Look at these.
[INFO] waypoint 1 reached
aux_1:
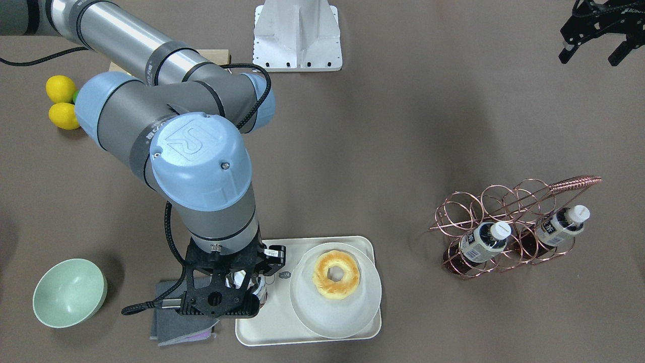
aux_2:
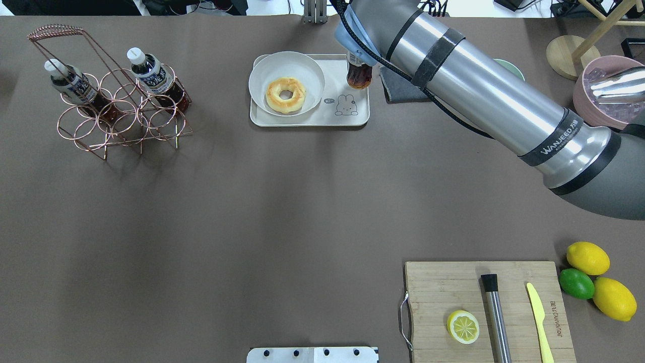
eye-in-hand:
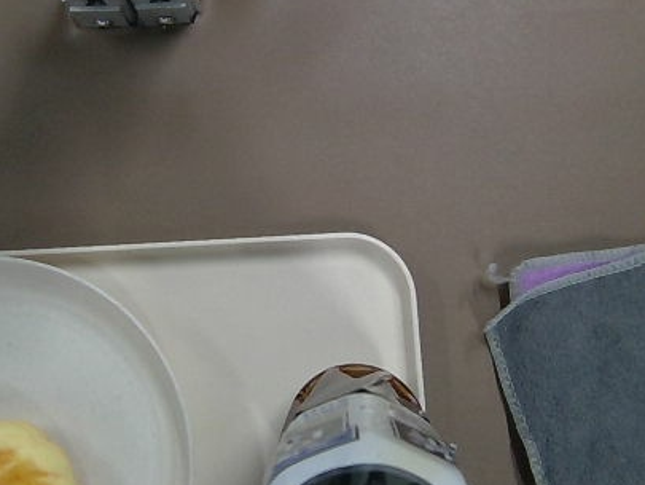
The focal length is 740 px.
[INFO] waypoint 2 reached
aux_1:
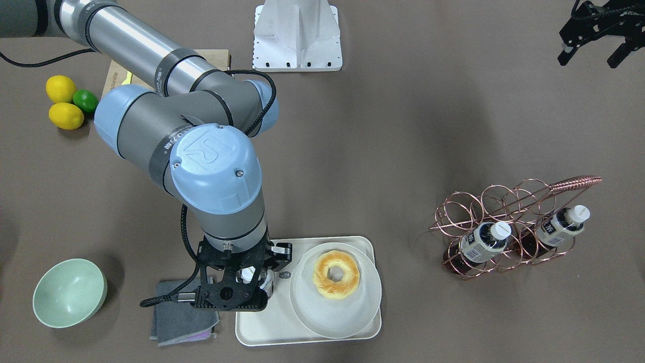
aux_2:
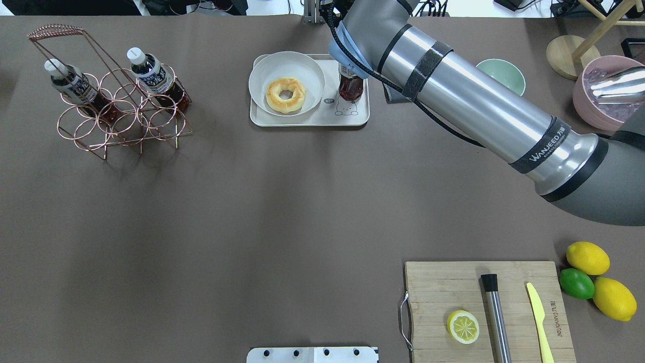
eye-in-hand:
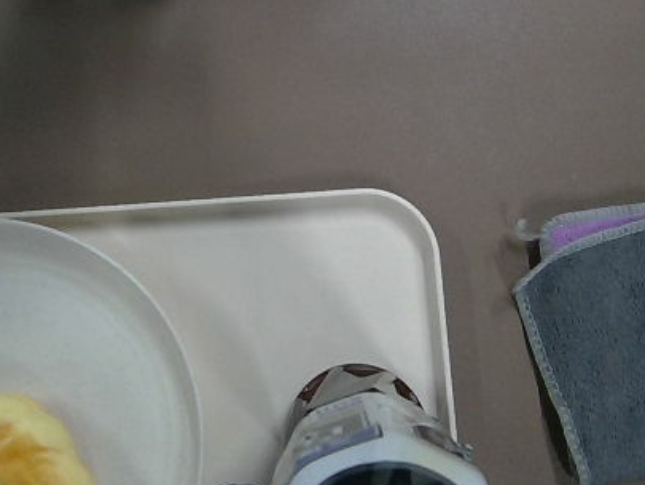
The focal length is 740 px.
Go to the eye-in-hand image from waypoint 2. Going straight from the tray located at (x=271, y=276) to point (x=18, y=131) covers 14.3 cm.
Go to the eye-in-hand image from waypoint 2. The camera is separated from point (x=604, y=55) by 37.0 cm.
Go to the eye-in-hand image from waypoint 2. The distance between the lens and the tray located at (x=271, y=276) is 35.4 cm.
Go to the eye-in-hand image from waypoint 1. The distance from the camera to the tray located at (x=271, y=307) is 38.0 cm.
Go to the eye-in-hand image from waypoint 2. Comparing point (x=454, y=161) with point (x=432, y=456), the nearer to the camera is point (x=432, y=456).
